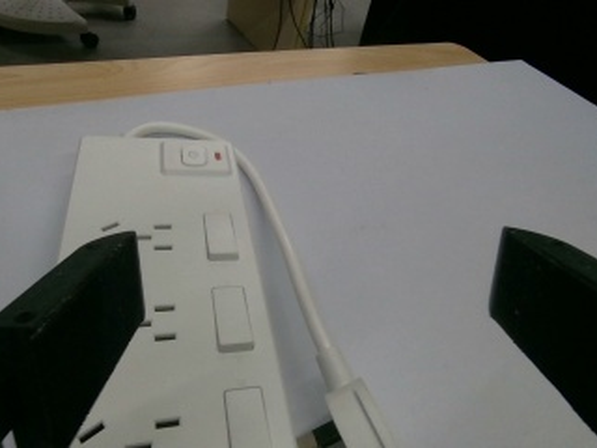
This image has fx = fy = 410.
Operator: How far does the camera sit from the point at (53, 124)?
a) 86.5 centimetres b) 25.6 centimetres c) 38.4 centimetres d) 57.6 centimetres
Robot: b)
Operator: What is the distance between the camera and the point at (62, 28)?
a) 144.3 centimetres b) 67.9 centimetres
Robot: a)
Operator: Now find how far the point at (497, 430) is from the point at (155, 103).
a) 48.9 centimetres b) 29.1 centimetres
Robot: b)
